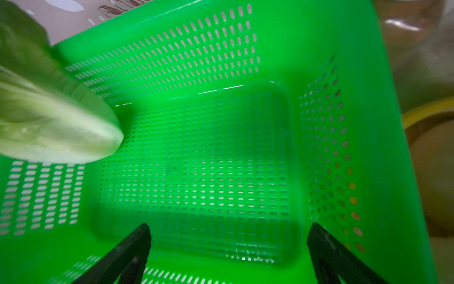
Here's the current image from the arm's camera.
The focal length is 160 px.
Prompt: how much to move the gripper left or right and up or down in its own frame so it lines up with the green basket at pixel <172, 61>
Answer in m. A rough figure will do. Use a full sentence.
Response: The sideways and vertical offset from the gripper's axis to the green basket at pixel <172, 61> is 0.06 meters left and 0.08 meters up.

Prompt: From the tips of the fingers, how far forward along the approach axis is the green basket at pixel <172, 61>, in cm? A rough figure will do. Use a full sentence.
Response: Projected onto the approach axis, the distance from the fingertips to the green basket at pixel <172, 61> comes to 13 centimeters.

